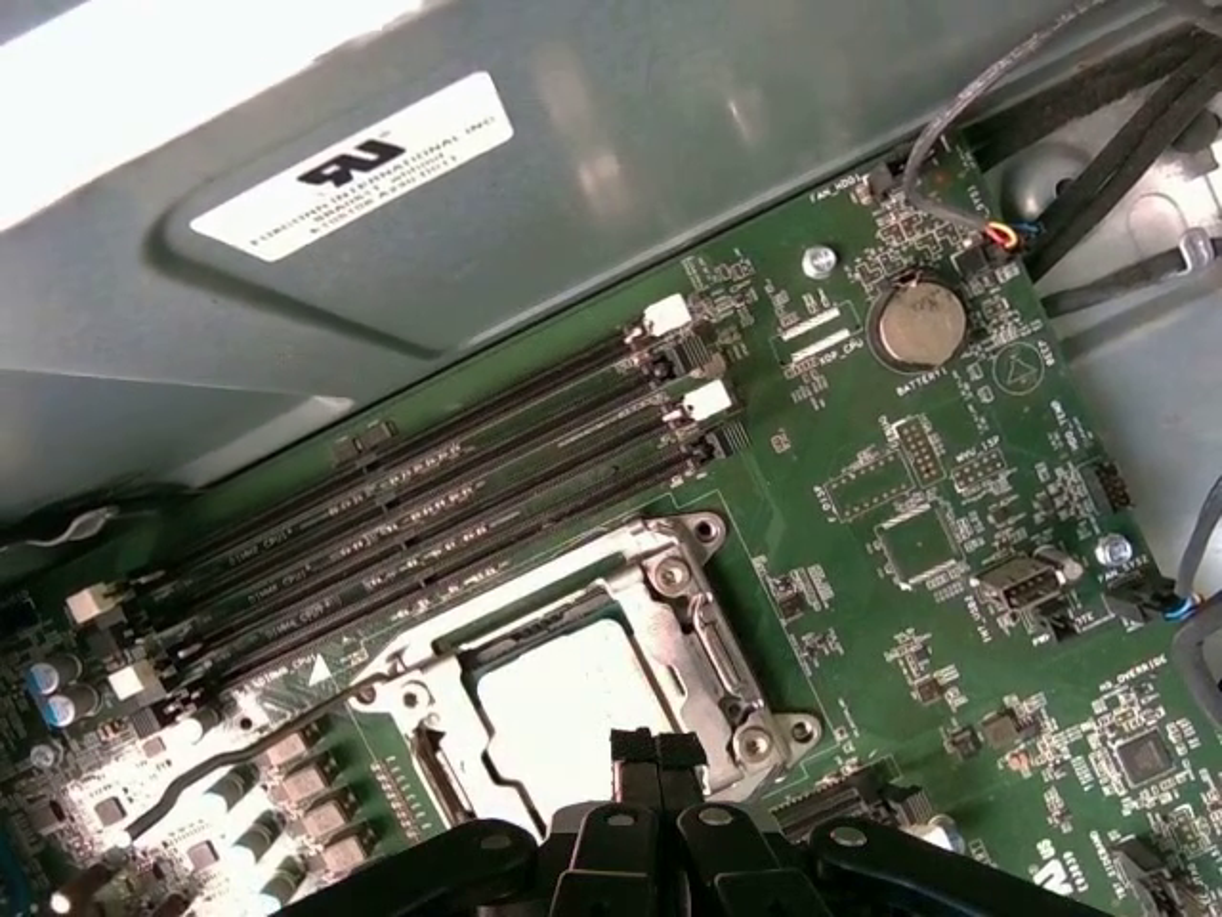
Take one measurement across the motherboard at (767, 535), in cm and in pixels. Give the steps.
True size ≈ 25.4 cm
Opposite edges: (112, 537), (1140, 535)
Size in the image = √((1140 − 112)² + (537 − 535)²) = 1028 px
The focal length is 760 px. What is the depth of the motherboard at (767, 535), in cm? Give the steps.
Distance = focal length × true size / size in the image = 760 × 25.4 / 1028 = 18.8 cm
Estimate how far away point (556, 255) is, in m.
0.140
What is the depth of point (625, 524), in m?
0.183
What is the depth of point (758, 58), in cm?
9.2
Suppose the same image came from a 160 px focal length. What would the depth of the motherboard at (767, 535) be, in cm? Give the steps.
Distance = focal length × true size / size in the image = 160 × 25.4 / 1028 = 4.0 cm
